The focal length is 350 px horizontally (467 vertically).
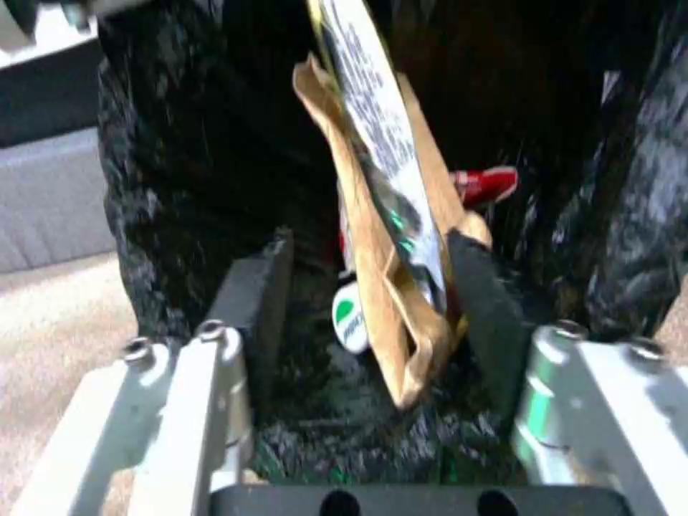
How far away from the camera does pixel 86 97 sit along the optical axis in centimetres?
59.7

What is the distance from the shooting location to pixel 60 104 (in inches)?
23.26

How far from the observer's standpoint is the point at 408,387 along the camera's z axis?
0.590ft

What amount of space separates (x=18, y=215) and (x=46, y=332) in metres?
0.186

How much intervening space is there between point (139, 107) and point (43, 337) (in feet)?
1.804

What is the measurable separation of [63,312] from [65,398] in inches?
6.38

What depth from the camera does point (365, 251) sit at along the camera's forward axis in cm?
19.6

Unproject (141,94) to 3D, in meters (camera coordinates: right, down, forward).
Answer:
(-0.123, -0.075, 0.211)

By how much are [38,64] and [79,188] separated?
0.157m

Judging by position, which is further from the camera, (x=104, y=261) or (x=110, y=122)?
(x=104, y=261)

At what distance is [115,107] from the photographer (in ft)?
0.683

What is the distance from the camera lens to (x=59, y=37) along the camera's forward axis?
539 millimetres

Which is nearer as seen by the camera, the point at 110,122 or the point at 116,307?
the point at 110,122

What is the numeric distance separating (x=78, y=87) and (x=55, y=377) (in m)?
0.356

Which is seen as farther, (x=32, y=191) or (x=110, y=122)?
(x=32, y=191)

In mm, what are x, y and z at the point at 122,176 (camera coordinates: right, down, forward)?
(-135, -37, 211)

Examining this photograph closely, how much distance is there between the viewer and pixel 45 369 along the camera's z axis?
1.760ft

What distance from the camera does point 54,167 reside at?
0.607m

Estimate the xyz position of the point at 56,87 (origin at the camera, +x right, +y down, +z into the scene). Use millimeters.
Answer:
(-477, -212, 577)

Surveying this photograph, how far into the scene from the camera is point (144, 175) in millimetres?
215

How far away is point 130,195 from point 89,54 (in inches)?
19.91
